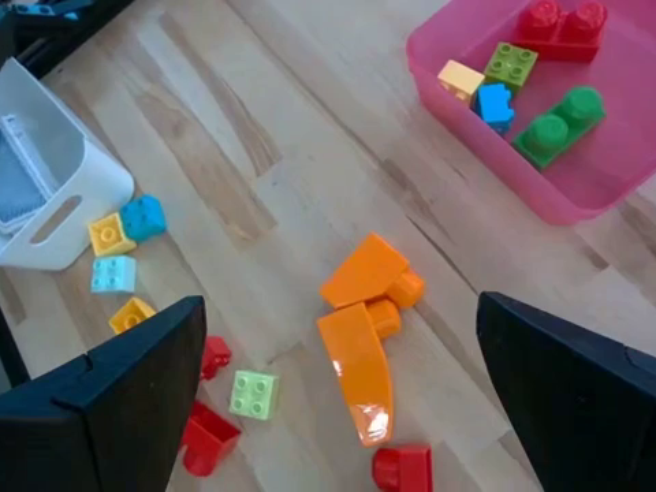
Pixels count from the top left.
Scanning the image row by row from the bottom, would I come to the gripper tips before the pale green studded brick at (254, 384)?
No.

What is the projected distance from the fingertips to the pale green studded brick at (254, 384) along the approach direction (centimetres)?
18.6cm.

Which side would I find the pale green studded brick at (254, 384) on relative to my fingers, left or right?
Left.

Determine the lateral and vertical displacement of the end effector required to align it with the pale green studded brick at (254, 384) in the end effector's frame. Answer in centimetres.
Left: 5.3cm; down: 16.4cm.

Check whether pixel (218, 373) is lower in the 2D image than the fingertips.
Yes.

